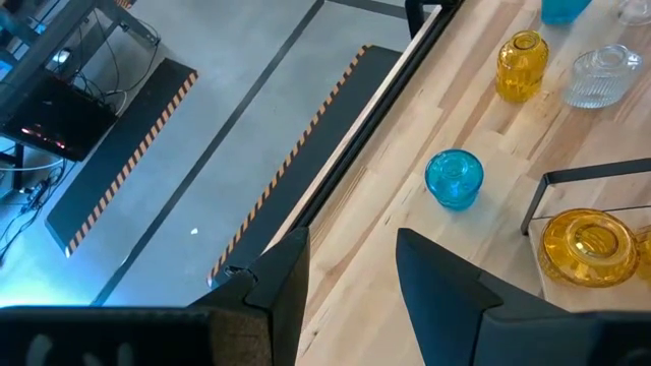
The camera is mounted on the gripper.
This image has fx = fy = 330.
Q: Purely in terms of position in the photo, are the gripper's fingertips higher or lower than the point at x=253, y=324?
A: higher
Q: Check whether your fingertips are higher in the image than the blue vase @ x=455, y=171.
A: no
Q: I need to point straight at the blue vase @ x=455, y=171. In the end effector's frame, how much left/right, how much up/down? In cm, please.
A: 14.4 centimetres right; 6.5 centimetres down
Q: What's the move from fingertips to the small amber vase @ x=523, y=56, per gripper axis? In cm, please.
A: 24.5 centimetres right; 6.9 centimetres up; 36.4 centimetres forward
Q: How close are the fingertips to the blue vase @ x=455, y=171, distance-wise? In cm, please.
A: about 32.9 centimetres
